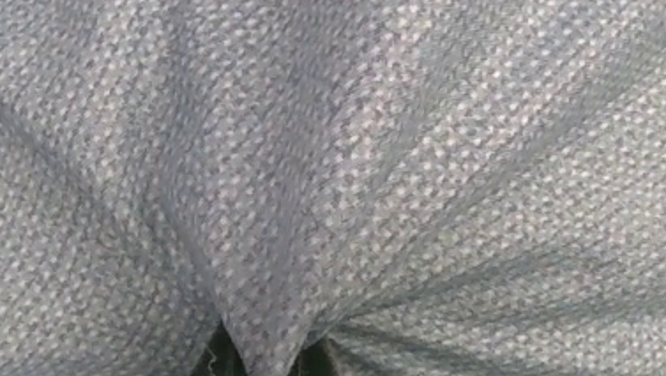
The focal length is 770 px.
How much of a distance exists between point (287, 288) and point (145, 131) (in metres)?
0.040

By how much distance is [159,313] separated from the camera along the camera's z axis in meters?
0.138

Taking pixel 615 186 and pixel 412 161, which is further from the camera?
pixel 615 186

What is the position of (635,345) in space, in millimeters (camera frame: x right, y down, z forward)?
(64, 33, 161)

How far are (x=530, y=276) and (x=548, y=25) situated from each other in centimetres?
4.9

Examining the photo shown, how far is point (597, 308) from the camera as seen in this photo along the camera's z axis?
159mm

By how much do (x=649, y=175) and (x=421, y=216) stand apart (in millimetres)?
55

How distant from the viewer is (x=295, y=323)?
126mm

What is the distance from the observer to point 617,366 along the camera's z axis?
0.158m

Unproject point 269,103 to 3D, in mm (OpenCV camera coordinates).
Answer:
(-11, -15, 136)

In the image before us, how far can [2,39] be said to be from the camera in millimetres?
144

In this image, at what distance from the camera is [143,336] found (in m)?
0.138

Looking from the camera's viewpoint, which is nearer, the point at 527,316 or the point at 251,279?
the point at 251,279

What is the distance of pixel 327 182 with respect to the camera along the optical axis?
0.416 feet

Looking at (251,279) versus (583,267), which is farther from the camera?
(583,267)

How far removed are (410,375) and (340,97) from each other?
59 millimetres

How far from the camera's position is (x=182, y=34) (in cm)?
14.4

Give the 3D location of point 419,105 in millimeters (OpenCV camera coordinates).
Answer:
(15, -14, 134)

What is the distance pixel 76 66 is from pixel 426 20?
0.064 m

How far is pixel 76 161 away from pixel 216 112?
2.7 cm

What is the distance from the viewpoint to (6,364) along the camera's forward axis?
0.430 ft
